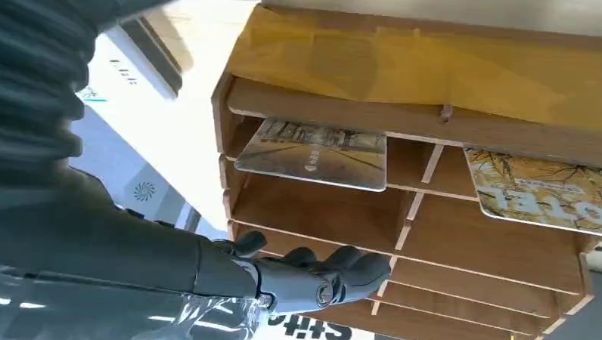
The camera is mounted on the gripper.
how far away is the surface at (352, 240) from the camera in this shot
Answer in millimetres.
196 mm, roughly.

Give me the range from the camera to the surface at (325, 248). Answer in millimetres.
218 mm.

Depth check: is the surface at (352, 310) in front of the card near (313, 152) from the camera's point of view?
no

